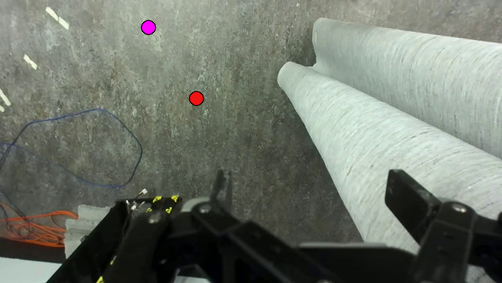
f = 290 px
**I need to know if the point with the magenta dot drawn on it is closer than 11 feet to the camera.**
yes

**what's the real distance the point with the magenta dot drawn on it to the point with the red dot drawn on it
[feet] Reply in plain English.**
roughly 1.4 feet

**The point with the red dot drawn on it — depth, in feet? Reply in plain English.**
The depth is 5.0 feet.

